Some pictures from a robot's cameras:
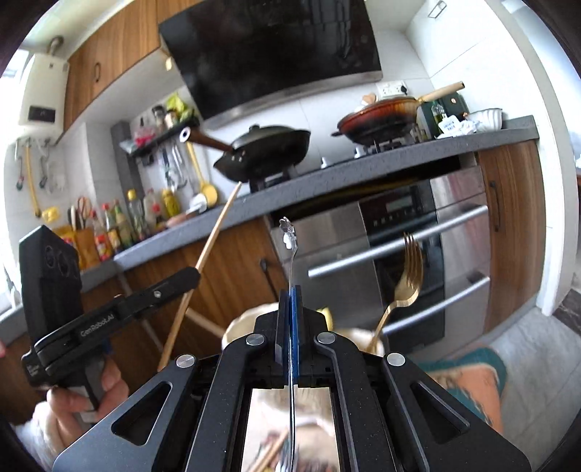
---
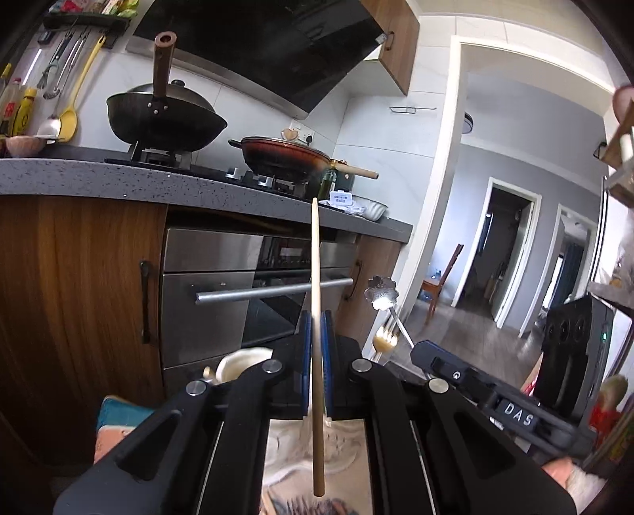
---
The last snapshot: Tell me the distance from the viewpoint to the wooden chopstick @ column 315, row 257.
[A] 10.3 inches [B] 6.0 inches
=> B
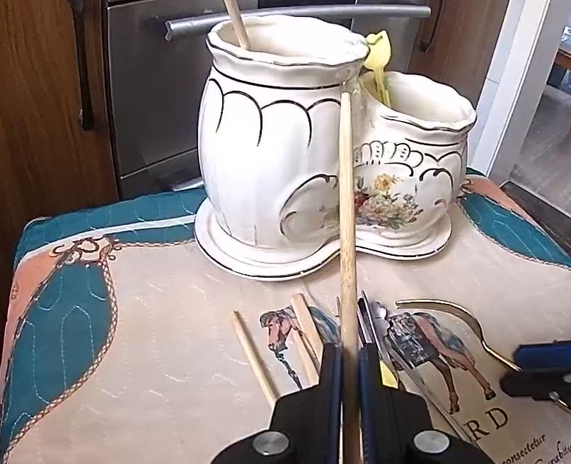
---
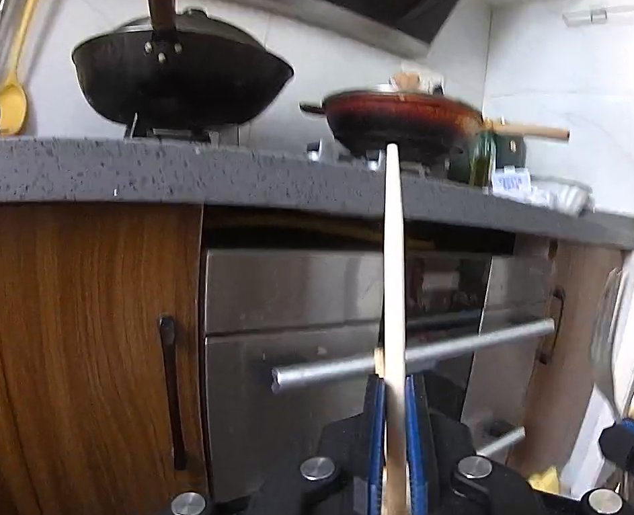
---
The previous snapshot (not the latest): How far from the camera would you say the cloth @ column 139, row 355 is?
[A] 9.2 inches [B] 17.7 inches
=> A
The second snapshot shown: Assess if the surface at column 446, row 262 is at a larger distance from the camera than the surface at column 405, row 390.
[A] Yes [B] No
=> A
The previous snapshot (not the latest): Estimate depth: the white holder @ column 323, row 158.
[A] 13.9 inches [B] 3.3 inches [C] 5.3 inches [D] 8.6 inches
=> D
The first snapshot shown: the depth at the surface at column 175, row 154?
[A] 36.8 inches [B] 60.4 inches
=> A
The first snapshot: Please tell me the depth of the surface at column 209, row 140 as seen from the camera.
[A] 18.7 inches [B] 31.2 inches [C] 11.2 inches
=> A
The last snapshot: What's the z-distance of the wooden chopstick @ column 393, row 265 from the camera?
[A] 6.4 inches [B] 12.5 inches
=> A
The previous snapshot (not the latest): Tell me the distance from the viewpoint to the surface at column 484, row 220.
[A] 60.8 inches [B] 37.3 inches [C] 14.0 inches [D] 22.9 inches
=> C
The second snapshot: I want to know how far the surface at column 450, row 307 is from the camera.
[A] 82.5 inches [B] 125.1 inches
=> B
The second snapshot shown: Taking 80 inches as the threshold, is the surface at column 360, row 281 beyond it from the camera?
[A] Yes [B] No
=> B
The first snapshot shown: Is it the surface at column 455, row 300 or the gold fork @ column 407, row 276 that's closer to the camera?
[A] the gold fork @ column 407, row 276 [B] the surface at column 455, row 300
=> A
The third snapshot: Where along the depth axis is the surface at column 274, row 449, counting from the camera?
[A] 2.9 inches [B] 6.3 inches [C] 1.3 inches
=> A
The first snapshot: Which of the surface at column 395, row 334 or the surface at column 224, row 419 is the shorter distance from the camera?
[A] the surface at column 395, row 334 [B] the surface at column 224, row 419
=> B
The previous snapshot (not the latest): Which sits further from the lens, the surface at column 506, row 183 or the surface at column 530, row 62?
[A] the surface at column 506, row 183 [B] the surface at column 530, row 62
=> A
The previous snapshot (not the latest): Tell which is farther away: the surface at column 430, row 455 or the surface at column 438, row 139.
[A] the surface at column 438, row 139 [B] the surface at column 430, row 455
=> A
